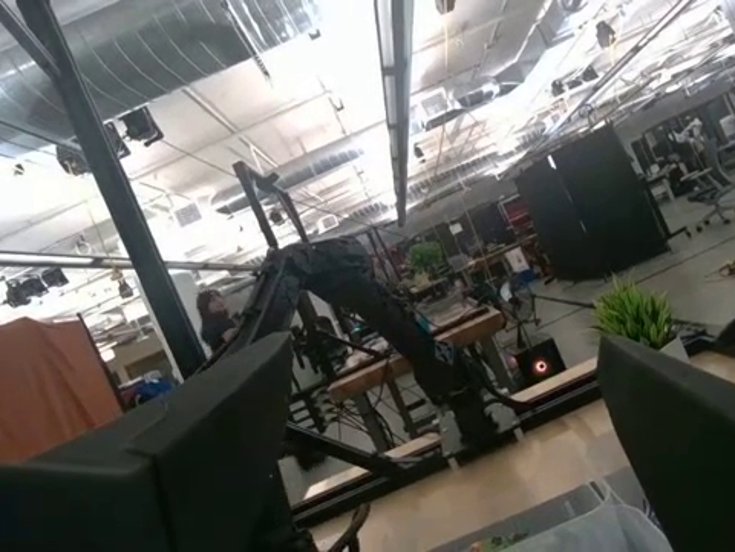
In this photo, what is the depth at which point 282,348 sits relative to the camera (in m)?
0.10

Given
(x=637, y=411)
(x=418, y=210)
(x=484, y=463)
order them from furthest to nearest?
(x=418, y=210), (x=484, y=463), (x=637, y=411)

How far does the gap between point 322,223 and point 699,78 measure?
4294mm

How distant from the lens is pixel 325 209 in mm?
5416

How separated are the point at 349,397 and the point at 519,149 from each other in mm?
4256

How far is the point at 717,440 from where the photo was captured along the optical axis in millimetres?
69

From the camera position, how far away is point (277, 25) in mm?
2816

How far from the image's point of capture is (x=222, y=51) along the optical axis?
284.5 cm

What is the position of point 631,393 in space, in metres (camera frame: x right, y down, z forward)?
(0.050, 0.022, 0.090)

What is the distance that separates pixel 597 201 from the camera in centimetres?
483.2

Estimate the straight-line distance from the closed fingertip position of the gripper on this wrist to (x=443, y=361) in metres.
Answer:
0.62

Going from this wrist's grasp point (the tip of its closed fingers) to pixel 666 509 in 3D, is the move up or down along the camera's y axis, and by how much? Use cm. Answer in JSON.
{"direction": "down", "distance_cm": 2.3}

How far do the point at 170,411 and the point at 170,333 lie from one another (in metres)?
0.77

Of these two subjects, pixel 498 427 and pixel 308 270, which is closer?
pixel 308 270

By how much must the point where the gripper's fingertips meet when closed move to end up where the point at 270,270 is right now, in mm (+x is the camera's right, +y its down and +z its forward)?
(-119, -24, 419)

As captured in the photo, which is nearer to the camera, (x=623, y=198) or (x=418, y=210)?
(x=623, y=198)

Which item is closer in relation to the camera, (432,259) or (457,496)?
(457,496)

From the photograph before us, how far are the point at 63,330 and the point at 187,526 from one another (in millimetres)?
3840

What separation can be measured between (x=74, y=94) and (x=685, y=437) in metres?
0.94

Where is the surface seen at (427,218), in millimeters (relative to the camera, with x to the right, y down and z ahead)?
(702, -656, 5628)

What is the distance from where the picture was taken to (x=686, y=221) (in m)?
4.93

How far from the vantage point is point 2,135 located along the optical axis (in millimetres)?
2774

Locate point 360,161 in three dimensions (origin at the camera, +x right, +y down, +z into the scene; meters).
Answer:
(-0.061, -1.224, 5.339)

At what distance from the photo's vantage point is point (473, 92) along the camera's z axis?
5129 millimetres

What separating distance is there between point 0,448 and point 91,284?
9.831 feet

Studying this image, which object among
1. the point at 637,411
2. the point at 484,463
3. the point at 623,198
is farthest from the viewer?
the point at 623,198

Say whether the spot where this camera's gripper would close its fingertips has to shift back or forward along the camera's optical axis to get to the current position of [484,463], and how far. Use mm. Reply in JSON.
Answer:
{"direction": "forward", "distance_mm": 583}
